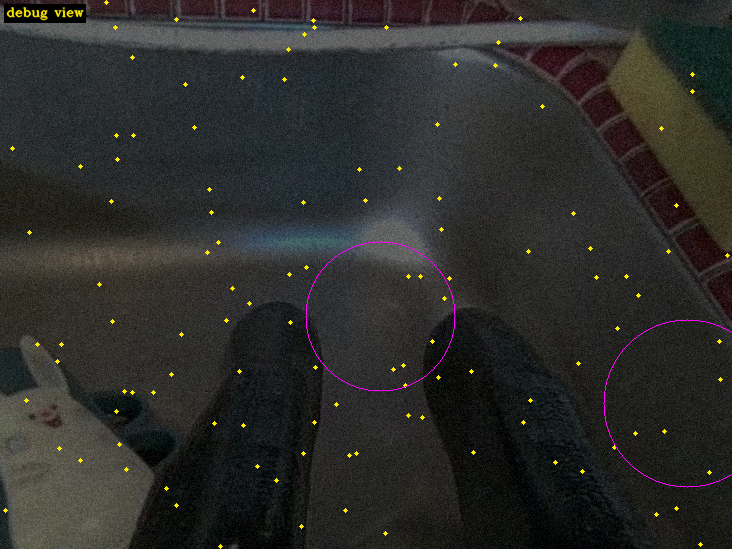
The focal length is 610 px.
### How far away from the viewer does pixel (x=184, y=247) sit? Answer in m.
about 0.347m

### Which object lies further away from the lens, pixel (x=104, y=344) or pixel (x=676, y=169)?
pixel (x=104, y=344)

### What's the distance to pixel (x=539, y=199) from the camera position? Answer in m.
about 0.280m

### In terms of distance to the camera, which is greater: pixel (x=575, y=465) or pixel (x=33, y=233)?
pixel (x=33, y=233)

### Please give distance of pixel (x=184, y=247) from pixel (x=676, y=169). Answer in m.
about 0.253m

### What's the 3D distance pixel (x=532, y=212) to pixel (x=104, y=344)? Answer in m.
about 0.232m

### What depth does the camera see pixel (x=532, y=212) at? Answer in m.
about 0.285m

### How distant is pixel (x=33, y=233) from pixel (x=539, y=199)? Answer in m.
about 0.266m

